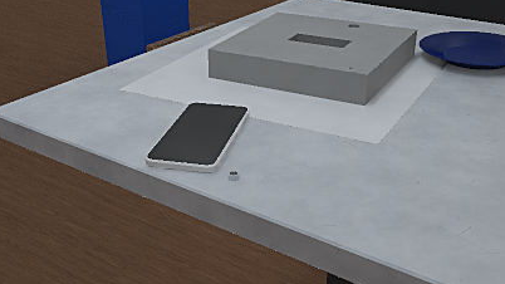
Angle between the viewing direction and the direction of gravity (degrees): 65
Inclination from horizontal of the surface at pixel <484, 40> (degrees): 19
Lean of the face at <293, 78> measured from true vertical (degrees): 0
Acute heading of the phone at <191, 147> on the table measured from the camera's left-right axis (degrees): 77
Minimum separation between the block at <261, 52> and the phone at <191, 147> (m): 0.077
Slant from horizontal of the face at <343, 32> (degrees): 1
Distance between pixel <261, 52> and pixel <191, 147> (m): 0.211
